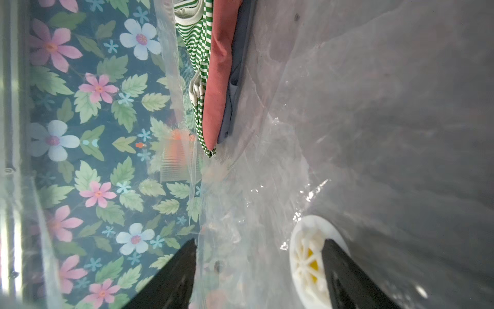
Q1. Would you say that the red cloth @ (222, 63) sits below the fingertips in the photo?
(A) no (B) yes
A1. (A) no

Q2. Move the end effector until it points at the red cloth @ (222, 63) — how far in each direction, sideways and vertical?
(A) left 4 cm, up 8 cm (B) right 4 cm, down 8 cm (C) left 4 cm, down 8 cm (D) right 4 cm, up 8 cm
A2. (A) left 4 cm, up 8 cm

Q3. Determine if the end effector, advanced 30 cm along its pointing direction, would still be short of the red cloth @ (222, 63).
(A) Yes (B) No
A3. (B) No

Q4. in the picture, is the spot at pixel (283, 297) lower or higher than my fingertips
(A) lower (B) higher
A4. (A) lower

